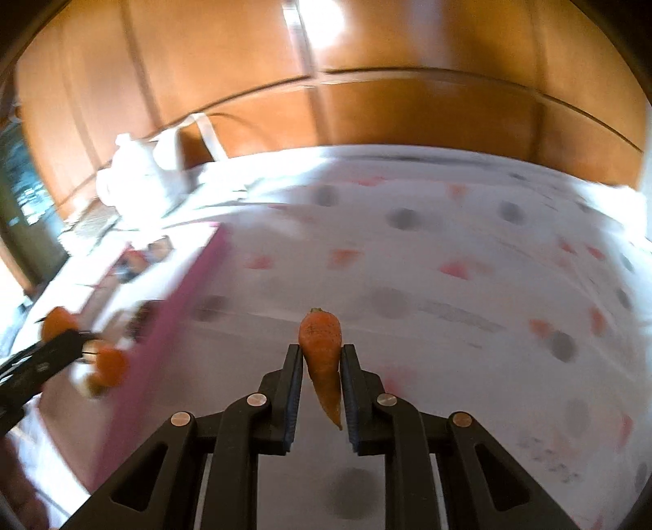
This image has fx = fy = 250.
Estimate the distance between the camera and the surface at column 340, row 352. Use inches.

4.5

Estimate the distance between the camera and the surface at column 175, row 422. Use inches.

2.4

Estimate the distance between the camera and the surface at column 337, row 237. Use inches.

9.8

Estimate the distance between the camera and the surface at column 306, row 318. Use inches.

5.0

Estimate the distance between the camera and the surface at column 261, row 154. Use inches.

15.7

